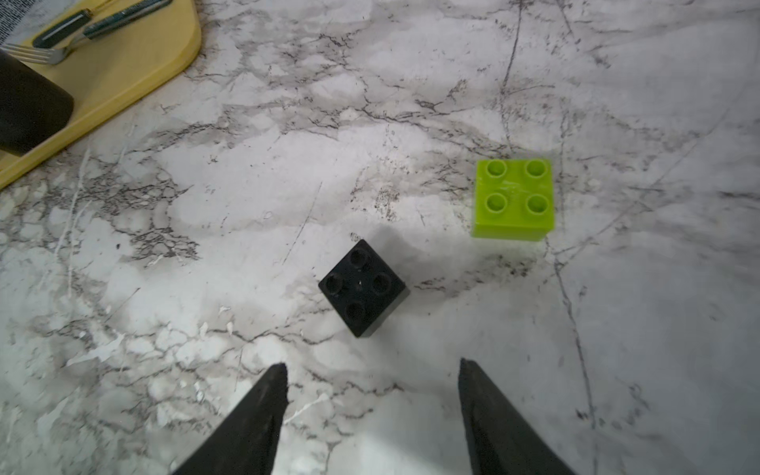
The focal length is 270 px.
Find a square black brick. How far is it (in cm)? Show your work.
Pixel: (365, 291)
Edge pixels: (337, 263), (386, 316)
Span in pixels = sqrt((386 - 337)^2 + (316 - 263)^2) = 72 px
Real span ≈ 3.3 cm
Depth = focal length * real span / span in pixels = 270 * 3.3 / 72 = 12.4 cm
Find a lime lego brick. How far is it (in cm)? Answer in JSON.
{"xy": [513, 183], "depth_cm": 12.1}
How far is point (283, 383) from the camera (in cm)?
9.4
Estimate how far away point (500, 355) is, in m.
0.12
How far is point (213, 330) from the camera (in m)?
0.16
